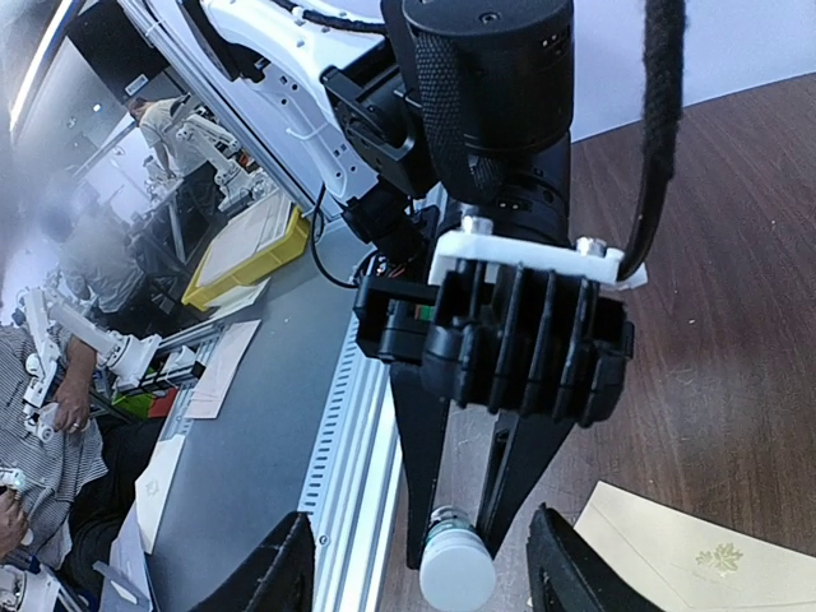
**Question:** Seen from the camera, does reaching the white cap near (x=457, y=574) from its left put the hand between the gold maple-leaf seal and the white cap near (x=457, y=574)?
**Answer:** No.

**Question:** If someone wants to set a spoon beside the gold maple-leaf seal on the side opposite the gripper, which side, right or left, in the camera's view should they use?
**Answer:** Right.

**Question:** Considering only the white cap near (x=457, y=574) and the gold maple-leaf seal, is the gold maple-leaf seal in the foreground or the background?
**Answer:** The background.

